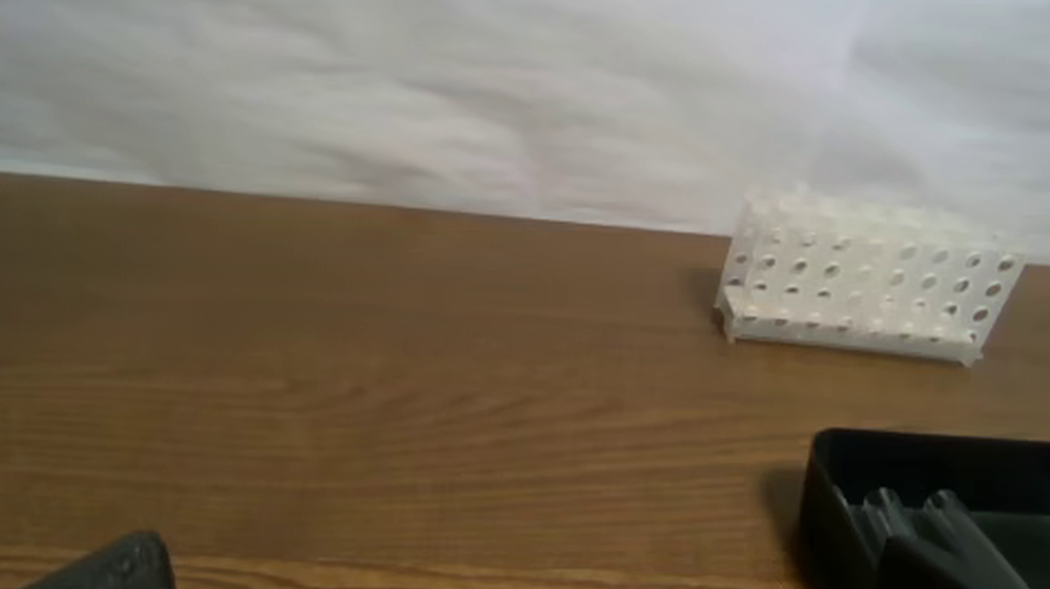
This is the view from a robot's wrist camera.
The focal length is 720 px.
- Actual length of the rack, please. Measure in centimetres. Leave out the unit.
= 19.1
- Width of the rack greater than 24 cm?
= No.
